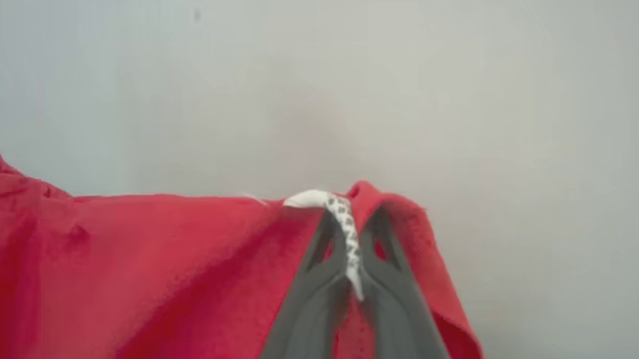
What depth would a depth sensor at the camera report for point <553, 191> in centimetres? Use a full sentence. The camera sees point <553, 191> at a depth of 30.8 cm.
Using depth, how far is point <435, 73> from point <607, 266> in centimetres? Use a full sentence. The distance of point <435, 73> from point <607, 266> is about 23.5 cm.
ok so point <106, 33> and point <485, 195>, which one is further away from the camera in this shot
Use a full sentence. Between point <106, 33> and point <485, 195>, the one lying at greater depth is point <106, 33>.
How far does point <435, 73> lie from the point of view of this shot in centimetres? Use a full sentence. From where the picture was taken, point <435, 73> is about 31.5 cm away.
Pick the farther one: point <78, 71> or point <607, 266>. Use a full sentence. Of the pair point <78, 71> and point <607, 266>, the one farther out is point <78, 71>.
Find the distance between point <521, 176> and the camera. I need it in centimetres. Use a full sentence. From where the picture was taken, point <521, 176> is about 31.6 cm away.
Estimate the true distance between point <78, 71> and point <521, 176>. I need it in centimetres. Use a full sentence. The segment joining point <78, 71> and point <521, 176> has a length of 53.6 cm.
